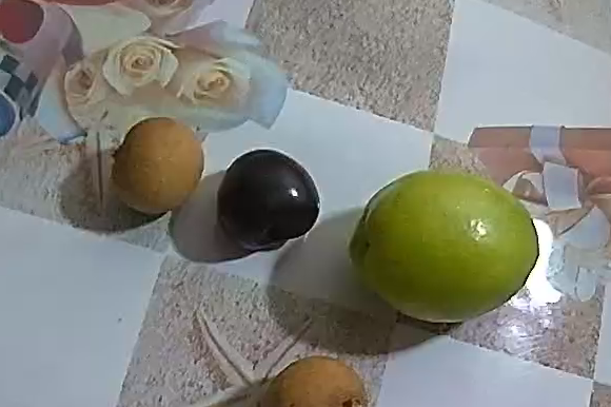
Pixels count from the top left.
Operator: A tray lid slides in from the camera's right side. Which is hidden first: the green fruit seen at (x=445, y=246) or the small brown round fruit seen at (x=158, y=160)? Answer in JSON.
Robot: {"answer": "the green fruit"}
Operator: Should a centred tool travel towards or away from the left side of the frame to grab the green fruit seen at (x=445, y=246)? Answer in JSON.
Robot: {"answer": "away from"}
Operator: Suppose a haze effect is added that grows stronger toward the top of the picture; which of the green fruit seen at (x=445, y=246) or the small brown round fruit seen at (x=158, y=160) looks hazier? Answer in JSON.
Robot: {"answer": "the small brown round fruit"}
